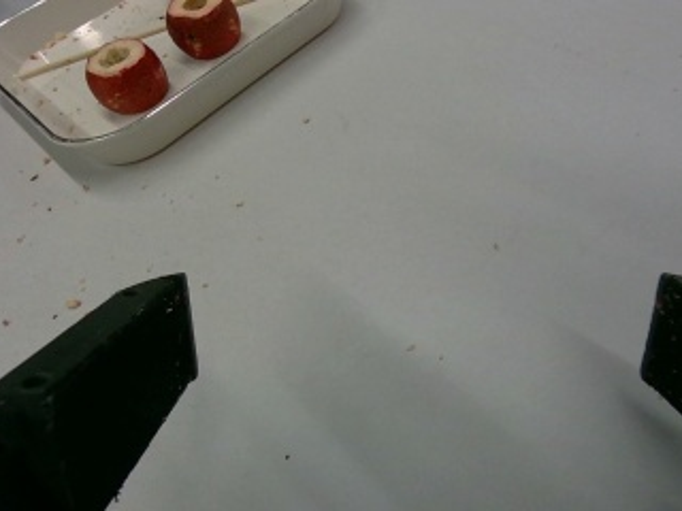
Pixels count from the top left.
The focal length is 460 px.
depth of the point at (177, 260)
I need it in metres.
It's 0.155 m away.
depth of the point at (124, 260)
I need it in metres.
It's 0.160 m away.
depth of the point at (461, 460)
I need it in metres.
It's 0.100 m away.
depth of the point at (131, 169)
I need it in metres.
It's 0.188 m away.
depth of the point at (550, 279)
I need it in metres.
It's 0.119 m away.
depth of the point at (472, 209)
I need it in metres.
It's 0.138 m away.
